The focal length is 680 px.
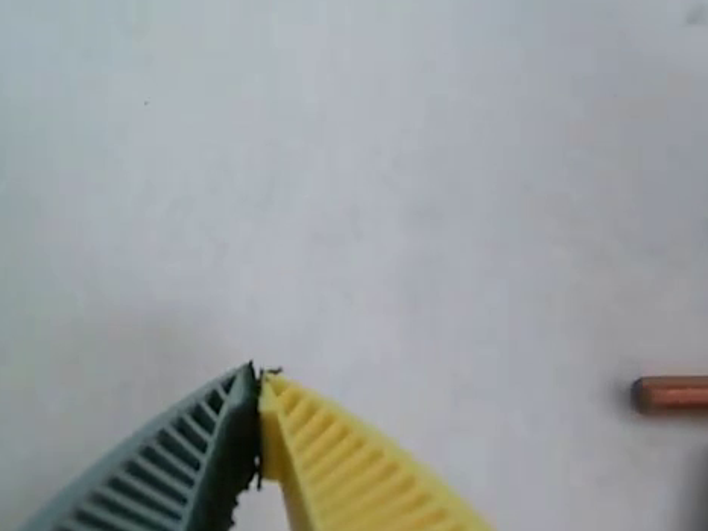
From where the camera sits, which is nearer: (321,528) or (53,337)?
(321,528)

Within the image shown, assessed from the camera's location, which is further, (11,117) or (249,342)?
(11,117)

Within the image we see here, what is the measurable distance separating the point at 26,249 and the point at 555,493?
0.15 metres

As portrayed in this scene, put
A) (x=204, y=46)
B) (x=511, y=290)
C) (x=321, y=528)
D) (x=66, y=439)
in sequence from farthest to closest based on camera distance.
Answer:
(x=204, y=46)
(x=511, y=290)
(x=66, y=439)
(x=321, y=528)

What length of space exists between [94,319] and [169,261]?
0.02 m

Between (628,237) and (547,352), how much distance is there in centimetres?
4.4

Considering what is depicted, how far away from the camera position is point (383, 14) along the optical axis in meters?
0.23

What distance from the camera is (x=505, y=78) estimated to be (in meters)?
0.22

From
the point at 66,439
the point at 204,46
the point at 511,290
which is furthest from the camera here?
the point at 204,46

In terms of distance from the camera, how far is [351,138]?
205 millimetres

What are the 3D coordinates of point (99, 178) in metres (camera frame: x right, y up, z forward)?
(-0.073, 0.025, 0.192)

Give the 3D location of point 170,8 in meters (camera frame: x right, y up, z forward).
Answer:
(-0.061, 0.085, 0.222)

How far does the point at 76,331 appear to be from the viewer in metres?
0.17

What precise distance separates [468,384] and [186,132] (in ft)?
0.35

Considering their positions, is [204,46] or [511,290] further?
[204,46]

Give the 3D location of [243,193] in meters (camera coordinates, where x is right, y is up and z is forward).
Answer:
(-0.032, 0.021, 0.194)

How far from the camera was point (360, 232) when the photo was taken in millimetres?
192

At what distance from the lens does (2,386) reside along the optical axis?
0.17 metres

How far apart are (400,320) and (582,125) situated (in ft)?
0.29

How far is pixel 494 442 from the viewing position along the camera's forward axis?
0.17 metres

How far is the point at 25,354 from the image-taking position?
169 millimetres

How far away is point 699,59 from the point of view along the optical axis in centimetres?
22.9

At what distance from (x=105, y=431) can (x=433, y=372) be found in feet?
0.27
